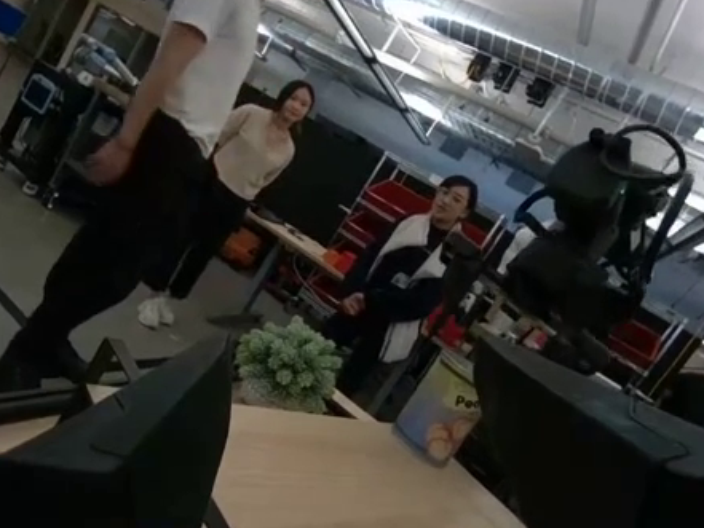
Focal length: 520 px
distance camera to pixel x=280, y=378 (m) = 0.69
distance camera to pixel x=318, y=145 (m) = 4.61
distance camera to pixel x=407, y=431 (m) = 0.53
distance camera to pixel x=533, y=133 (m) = 5.01
